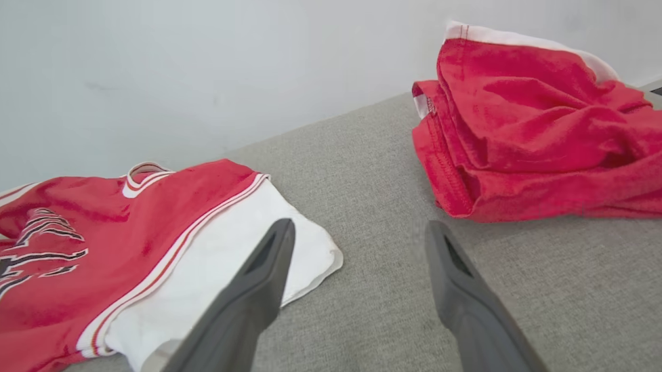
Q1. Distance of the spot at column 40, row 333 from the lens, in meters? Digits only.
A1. 0.200

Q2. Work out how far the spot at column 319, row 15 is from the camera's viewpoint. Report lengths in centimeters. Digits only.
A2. 58.4

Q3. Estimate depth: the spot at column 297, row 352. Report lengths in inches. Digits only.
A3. 6.3

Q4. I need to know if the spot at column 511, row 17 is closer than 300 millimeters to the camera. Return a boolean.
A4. false

